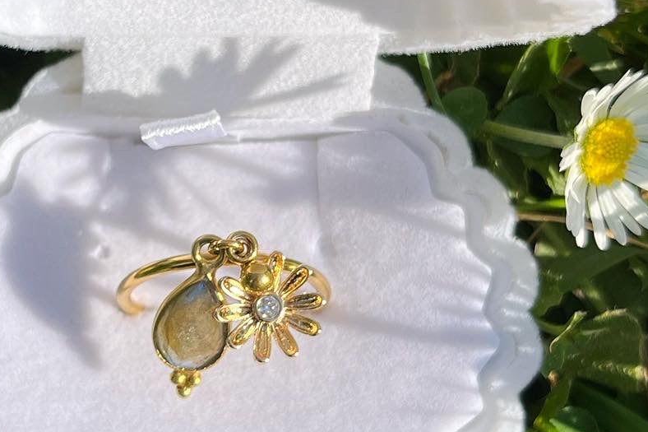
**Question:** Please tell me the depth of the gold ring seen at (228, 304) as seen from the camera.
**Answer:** ~15.9 cm

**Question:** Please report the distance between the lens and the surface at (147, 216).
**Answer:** ~17.2 cm

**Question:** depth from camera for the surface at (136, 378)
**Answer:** ~16.9 cm

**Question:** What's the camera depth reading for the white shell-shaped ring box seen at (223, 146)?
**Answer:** ~17.2 cm

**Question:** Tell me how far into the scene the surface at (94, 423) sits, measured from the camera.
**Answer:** ~16.5 cm

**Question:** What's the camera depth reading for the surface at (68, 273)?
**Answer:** ~16.9 cm

